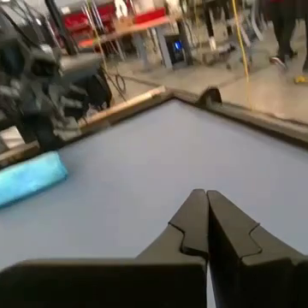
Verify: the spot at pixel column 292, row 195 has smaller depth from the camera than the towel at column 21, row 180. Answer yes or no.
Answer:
Yes
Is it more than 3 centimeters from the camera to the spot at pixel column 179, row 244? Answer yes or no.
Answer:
Yes
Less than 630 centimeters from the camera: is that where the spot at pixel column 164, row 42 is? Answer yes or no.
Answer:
Yes
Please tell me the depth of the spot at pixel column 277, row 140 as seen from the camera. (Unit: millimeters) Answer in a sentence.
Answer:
In this image, the depth of the spot at pixel column 277, row 140 is roughly 495 millimeters.
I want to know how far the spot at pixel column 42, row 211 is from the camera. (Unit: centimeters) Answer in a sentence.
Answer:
Relative to the camera, the spot at pixel column 42, row 211 sits at a depth of 48.3 centimeters.
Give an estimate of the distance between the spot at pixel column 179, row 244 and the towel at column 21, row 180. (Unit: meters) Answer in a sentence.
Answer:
The spot at pixel column 179, row 244 and the towel at column 21, row 180 sit about 0.531 meters from each other.
